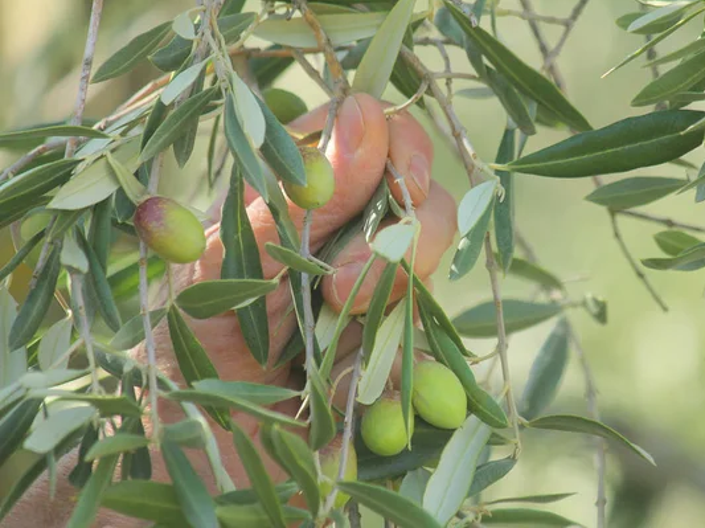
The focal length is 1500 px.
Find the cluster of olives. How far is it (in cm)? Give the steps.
Position in the image: (426, 404)
Edge pixels: (364, 442), (459, 381)
Size in pixels = sqrt((459 - 364)^2 + (442 - 381)^2) = 113 px
True size: about 2.9 cm
Distance from the camera = focal length * true size / size in pixels = 1500 * 2.9 / 113 = 38.5 cm
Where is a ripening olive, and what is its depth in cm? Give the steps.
Position in the image: (169, 229)
Edge pixels: (139, 204), (200, 254)
Size in pixels = sqrt((200 - 139)^2 + (254 - 204)^2) = 79 px
True size: about 1.9 cm
Distance from the camera = focal length * true size / size in pixels = 1500 * 1.9 / 79 = 36.1 cm
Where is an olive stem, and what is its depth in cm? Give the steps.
Position in the image: (488, 249)
Edge pixels: (405, 46), (516, 455)
Size in pixels = sqrt((516 - 405)^2 + (455 - 46)^2) = 424 px
True size: about 11.7 cm
Distance from the camera = focal length * true size / size in pixels = 1500 * 11.7 / 424 = 41.4 cm
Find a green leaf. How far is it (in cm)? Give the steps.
Position in the image: (617, 147)
Edge pixels: (500, 168), (704, 113)
Size in pixels = sqrt((704 - 500)^2 + (168 - 113)^2) = 211 px
True size: about 5.5 cm
Distance from the camera = focal length * true size / size in pixels = 1500 * 5.5 / 211 = 39.1 cm
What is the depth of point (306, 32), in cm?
43.5
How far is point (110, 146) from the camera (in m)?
0.377
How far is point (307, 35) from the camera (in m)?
0.435
